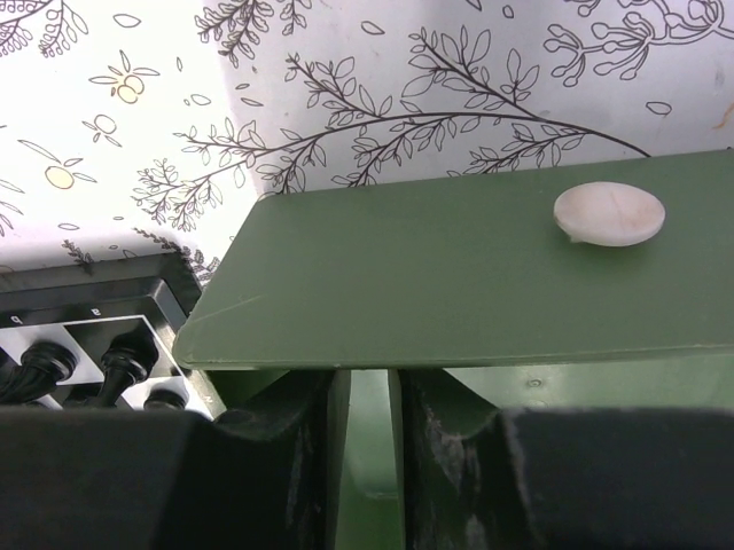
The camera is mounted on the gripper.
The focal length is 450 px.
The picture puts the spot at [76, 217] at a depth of 14.8 centimeters.
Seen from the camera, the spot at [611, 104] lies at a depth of 11.6 centimeters.
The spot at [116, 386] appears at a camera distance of 15.6 centimeters.
